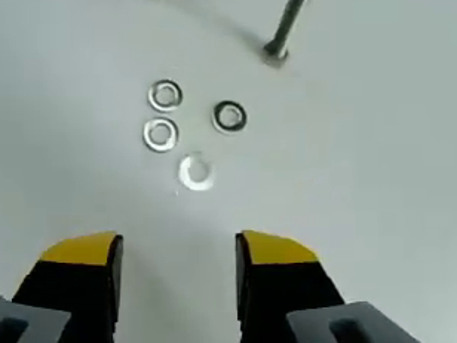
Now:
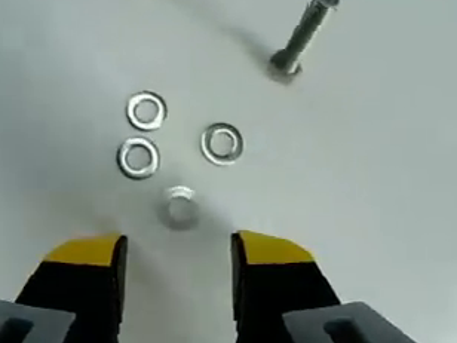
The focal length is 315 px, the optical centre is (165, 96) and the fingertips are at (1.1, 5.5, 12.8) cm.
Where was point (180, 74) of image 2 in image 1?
[190, 66]
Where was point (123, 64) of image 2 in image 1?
[141, 64]
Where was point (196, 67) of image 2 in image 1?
[203, 59]
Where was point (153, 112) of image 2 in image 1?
[170, 96]
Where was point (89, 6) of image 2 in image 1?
[110, 15]
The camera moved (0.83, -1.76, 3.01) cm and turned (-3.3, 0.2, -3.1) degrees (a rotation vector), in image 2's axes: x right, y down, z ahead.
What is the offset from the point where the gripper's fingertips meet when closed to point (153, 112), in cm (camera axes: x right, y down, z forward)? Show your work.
Match in image 1: (170, 96)
Lens distortion: small
Without the rotation = (170, 96) rotated by (3.3, -0.2, 3.1) degrees = (169, 78)
Disparity in y = 78 − 112 = -34 px
Pixels from centre = 78 − 96 = -18 px
Depth = (focal length × move down − pixels from centre × move ahead) / disparity = (315 × (-1.76) − (-18) × 3.01) / (-34) = (-554.4 − (-54.18)) / (-34) = -500.22 / (-34) = 14.7 cm
Right of the camera = (x − centre x) × depth / focal length = (153 − 165) × 14.7 / 315 = -0.6 cm
Down from the camera = (y − centre y) × depth / focal length = (112 − 96) × 14.7 / 315 = 0.7 cm
From the fingertips = (right, down, depth) − fingertips = (-0.6, 0.7, 14.7) − (1.1, 5.5, 12.8) = (-1.7, -4.8, 1.9) cm
Would the fingertips close on that exact spot? no
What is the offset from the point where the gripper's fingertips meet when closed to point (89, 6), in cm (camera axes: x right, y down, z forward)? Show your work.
Match in image 1: (110, 15)
Lens distortion: small
Without the rotation = (110, 15) rotated by (3.3, -0.2, 3.1) degrees = (113, -8)
Disparity in x = 113 − 89 = 24 px
Pixels from centre = 113 − 165 = -52 px
Depth = (focal length × move right − pixels from centre × move ahead) / disparity = (315 × 0.83 − (-52) × 3.01) / 24 = (261.45 − (-156.52)) / 24 = 417.97 / 24 = 17.4 cm
Right of the camera ≈ -4.4 cm
Down from the camera ≈ -5.2 cm
From the fingertips = (right, down, depth) − fingertips = (-4.4, -5.2, 17.4) − (1.1, 5.5, 12.8) = (-5.5, -10.7, 4.6) cm
Would the fingertips close on that exact spot? no
